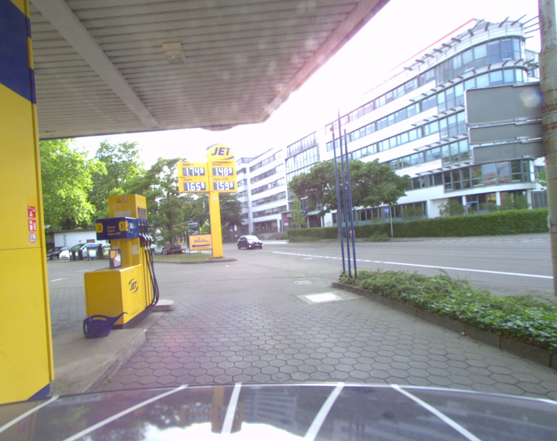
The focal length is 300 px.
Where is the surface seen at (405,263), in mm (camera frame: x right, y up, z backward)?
(5621, -1959, -14604)

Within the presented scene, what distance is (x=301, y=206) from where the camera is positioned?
62558 millimetres

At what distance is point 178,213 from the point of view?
23992 mm

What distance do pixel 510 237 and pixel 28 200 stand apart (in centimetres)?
3041

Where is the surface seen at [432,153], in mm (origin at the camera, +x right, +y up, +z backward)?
(18028, 7908, -39551)

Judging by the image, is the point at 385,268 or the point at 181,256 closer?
the point at 385,268

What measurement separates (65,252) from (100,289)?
1110 inches

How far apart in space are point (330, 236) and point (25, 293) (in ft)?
140

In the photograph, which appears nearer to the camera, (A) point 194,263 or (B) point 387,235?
(A) point 194,263

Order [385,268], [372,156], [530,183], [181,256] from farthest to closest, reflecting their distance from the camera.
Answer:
[372,156] > [530,183] > [181,256] > [385,268]

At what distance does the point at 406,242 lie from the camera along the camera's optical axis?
2859 cm

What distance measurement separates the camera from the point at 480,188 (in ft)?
116

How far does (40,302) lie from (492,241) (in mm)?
26194

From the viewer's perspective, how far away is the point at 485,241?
76.4 feet

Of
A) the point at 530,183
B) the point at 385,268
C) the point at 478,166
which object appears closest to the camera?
the point at 478,166

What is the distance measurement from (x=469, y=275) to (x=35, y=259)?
39.5 feet

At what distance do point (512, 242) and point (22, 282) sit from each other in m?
25.9

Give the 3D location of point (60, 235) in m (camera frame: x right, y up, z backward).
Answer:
(-25.47, -1.76, -32.35)

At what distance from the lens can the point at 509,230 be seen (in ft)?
87.4

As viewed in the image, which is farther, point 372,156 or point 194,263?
point 372,156

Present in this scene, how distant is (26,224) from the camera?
2.35 metres

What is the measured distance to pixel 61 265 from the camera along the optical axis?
21414 mm

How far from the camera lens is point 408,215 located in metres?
39.4
